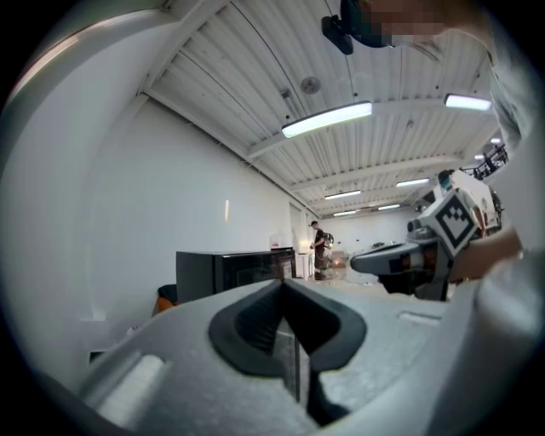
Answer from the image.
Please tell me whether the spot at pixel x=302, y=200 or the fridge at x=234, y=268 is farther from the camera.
spot at pixel x=302, y=200
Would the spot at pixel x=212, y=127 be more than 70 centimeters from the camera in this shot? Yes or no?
yes
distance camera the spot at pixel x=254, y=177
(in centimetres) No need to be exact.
273
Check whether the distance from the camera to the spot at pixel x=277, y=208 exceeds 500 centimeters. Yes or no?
no
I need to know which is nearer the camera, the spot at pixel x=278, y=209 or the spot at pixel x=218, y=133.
spot at pixel x=218, y=133
